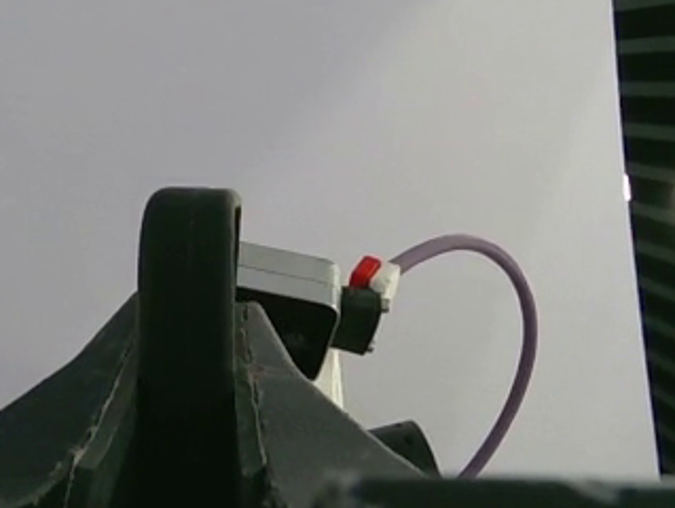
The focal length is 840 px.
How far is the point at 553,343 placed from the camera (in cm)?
106.8

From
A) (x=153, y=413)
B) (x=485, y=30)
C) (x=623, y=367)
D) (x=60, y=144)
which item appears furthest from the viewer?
(x=623, y=367)

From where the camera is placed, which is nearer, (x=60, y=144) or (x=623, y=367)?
(x=60, y=144)

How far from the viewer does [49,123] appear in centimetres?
83.1

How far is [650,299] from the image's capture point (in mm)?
3288

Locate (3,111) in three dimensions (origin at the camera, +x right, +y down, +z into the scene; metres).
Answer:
(-0.343, -0.147, 0.815)

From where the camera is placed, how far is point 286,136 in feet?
3.001

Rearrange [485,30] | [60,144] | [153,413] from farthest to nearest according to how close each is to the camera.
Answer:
[485,30] → [60,144] → [153,413]

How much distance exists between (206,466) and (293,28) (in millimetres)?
828

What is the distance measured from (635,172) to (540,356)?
7.626ft

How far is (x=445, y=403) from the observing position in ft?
3.408

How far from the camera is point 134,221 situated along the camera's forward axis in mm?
876

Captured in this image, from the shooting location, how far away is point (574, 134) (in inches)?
40.02

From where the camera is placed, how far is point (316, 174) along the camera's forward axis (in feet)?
3.065

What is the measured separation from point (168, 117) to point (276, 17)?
0.518ft

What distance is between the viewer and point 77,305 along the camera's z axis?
87.2 centimetres

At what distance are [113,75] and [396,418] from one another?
52.0cm

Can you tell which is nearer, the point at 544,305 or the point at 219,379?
the point at 219,379

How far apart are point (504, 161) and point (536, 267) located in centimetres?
13.7

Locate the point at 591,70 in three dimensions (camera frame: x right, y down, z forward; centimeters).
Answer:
(29.2, -21.4, 100.3)

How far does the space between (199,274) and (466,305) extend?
92.2 cm

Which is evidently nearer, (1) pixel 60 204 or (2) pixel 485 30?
(1) pixel 60 204

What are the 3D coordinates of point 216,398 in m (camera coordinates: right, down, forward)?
(-0.016, 0.020, 0.112)
